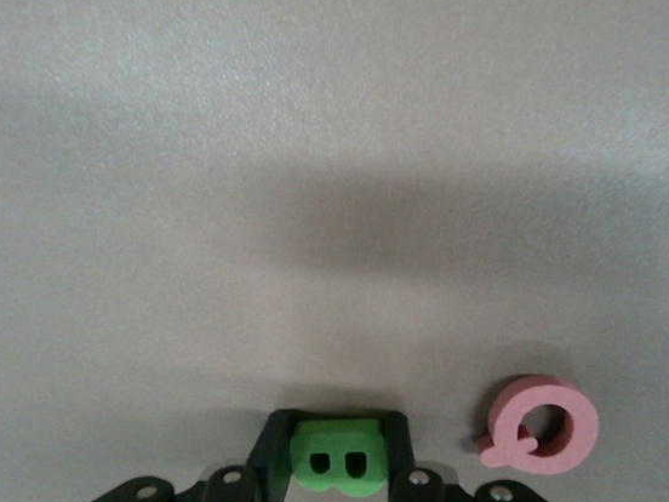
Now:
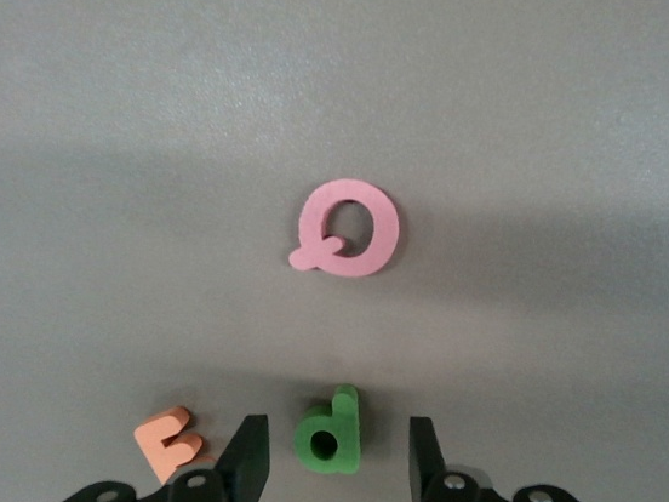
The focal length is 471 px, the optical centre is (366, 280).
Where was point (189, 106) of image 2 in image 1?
[379, 297]
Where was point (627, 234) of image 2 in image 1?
out of view
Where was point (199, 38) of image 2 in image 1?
[398, 231]
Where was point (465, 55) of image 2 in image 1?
out of view
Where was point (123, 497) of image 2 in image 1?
on the gripper
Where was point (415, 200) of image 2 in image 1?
[606, 396]
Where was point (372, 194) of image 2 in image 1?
[576, 400]
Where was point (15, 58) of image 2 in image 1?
[183, 241]
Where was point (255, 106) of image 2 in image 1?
[452, 301]
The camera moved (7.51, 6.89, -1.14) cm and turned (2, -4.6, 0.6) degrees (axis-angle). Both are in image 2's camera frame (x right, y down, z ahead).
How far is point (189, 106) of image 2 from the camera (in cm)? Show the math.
Same point in image 1: (379, 297)
Lens distortion: small
Without the rotation = (379, 297) rotated by (-2, 4.6, -0.6) degrees = (417, 313)
Shift in x = 417 − 189 = 228 px
Pixels from centre = 417 − 366 = 51 px
Depth = (focal length × move right − pixels from centre × move ahead) / shift = (471 × 7.51 − 51 × (-1.14)) / 228 = (3537.21 − (-58.14)) / 228 = 3595.35 / 228 = 15.8 cm
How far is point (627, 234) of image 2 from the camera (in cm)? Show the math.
Same point in image 1: out of view, so can't triangulate
Estimated depth ≈ 15.3 cm
